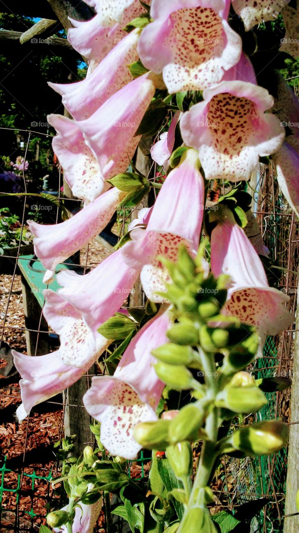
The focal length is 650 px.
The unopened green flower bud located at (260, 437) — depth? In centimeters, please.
18.4 cm
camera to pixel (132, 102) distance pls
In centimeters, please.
23.4 cm
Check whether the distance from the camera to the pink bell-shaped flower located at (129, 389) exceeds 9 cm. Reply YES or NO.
YES
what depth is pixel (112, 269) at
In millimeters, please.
247 mm
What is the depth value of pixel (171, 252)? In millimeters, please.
222 mm
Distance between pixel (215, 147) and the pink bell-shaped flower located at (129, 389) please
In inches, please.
3.5 in
